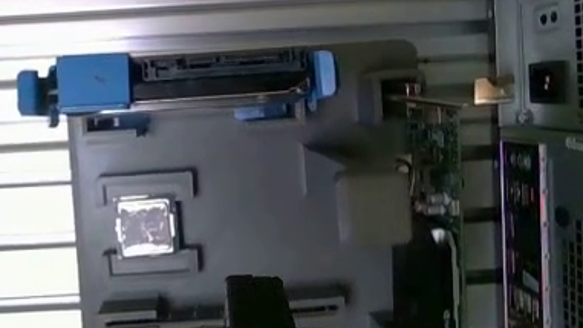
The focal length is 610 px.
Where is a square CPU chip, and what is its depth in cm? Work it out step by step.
Pixel: (146, 218)
Endpoints: (115, 227), (175, 227)
Span in the image = 175 − 115 = 60 px
Actual span ≈ 3.5 cm
Depth = focal length × actual span ÷ span in the image = 610 × 3.5 ÷ 60 = 35.6 cm
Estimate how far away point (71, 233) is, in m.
0.38
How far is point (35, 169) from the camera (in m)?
0.38
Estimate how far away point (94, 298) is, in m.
0.37
